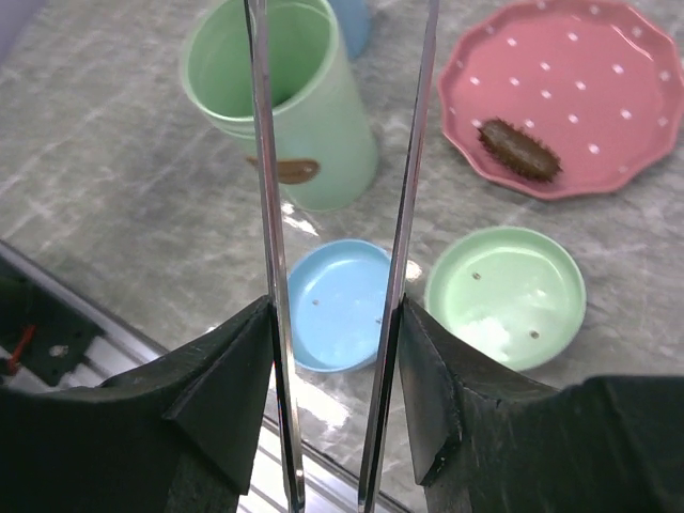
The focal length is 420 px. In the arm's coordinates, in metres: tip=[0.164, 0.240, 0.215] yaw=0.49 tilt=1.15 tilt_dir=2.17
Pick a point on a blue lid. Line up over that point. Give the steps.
Blue lid: pixel (338, 282)
Spot straight below the gripper: (406, 340)
Error right in the image ≈ -0.057 m
Error up in the image ≈ 0.050 m
Image right, in the arm's axes = (cos(yaw), sin(yaw)) = (cos(0.49), sin(0.49)) = (0.882, 0.471)
Image up, in the arm's axes = (-sin(yaw), cos(yaw)) = (-0.471, 0.882)
Move = error right × image right + error up × image up = -0.057 × (0.882, 0.471) + 0.050 × (-0.471, 0.882) = (-0.074, 0.017) m
Target = tip + move = (0.164, 0.240) + (-0.074, 0.017) = (0.090, 0.257) m
Length of the move = √((-0.074)² + 0.017²) = 0.076 m
Lined up before the move (within 0.02 m)? 0.076 ≥ 0.02, so no
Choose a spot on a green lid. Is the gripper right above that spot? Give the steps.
Green lid: pixel (507, 291)
Spot straight below the gripper: (406, 340)
Error right in the image ≈ 0.082 m
Error up in the image ≈ 0.037 m
Image right, in the arm's axes = (cos(yaw), sin(yaw)) = (cos(0.49), sin(0.49)) = (0.882, 0.471)
Image up, in the arm's axes = (-sin(yaw), cos(yaw)) = (-0.471, 0.882)
Move = error right × image right + error up × image up = 0.082 × (0.882, 0.471) + 0.037 × (-0.471, 0.882) = (0.055, 0.071) m
Target = tip + move = (0.164, 0.240) + (0.055, 0.071) = (0.219, 0.311) m
Length of the move = √(0.055² + 0.071²) = 0.090 m
Lined up (within 0.02 m)? 0.090 ≥ 0.02, so no
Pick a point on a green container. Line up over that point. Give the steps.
Green container: pixel (326, 150)
Spot straight below the gripper: (406, 340)
Error right in the image ≈ -0.041 m
Error up in the image ≈ 0.129 m
Image right, in the arm's axes = (cos(yaw), sin(yaw)) = (cos(0.49), sin(0.49)) = (0.882, 0.471)
Image up, in the arm's axes = (-sin(yaw), cos(yaw)) = (-0.471, 0.882)
Move = error right × image right + error up × image up = -0.041 × (0.882, 0.471) + 0.129 × (-0.471, 0.882) = (-0.097, 0.094) m
Target = tip + move = (0.164, 0.240) + (-0.097, 0.094) = (0.067, 0.334) m
Length of the move = √((-0.097)² + 0.094²) = 0.135 m
Lined up before the move (within 0.02 m)? 0.135 ≥ 0.02, so no
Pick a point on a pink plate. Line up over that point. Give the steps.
Pink plate: pixel (580, 74)
Spot straight below the gripper: (406, 340)
Error right in the image ≈ 0.161 m
Error up in the image ≈ 0.226 m
Image right, in the arm's axes = (cos(yaw), sin(yaw)) = (cos(0.49), sin(0.49)) = (0.882, 0.471)
Image up, in the arm's axes = (-sin(yaw), cos(yaw)) = (-0.471, 0.882)
Move = error right × image right + error up × image up = 0.161 × (0.882, 0.471) + 0.226 × (-0.471, 0.882) = (0.036, 0.275) m
Target = tip + move = (0.164, 0.240) + (0.036, 0.275) = (0.200, 0.515) m
Length of the move = √(0.036² + 0.275²) = 0.277 m
Lined up before the move (within 0.02 m)? 0.277 ≥ 0.02, so no
